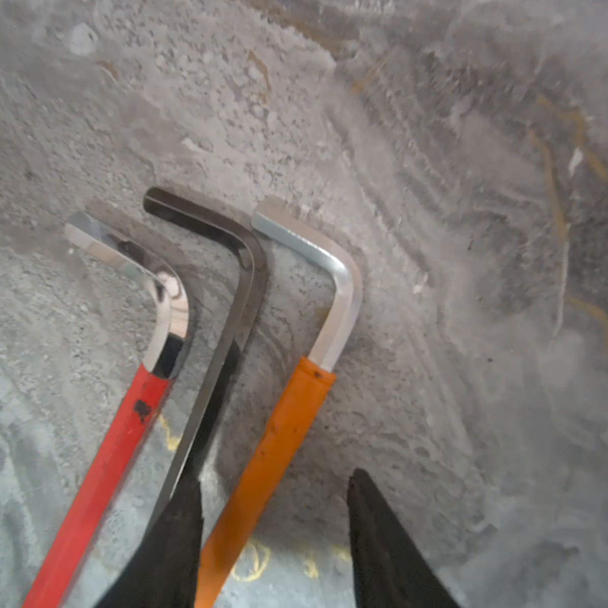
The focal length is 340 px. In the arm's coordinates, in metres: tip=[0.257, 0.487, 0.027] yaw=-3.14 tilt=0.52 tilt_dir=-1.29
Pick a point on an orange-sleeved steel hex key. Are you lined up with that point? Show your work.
Orange-sleeved steel hex key: at (280, 421)
Going straight down, the gripper lands at: (267, 487)
Offset right in the picture ~ 0.004 m
Offset up in the picture ~ 0.018 m
Picture right, in the arm's axes = (cos(yaw), sin(yaw)) = (cos(-3.14), sin(-3.14)) = (-1.000, -0.002)
Picture up, in the arm's axes = (-sin(yaw), cos(yaw)) = (0.002, -1.000)
Move = offset right * picture right + offset up * picture up = 0.004 * (-1.000, -0.002) + 0.018 * (0.002, -1.000) = (-0.004, -0.018) m
Target = tip + move = (0.257, 0.487) + (-0.004, -0.018) = (0.253, 0.469) m
Length of the move = sqrt((-0.004)**2 + (-0.018)**2) = 0.018 m
Lined up (within 0.02 m)? 0.018 < 0.02, so yes
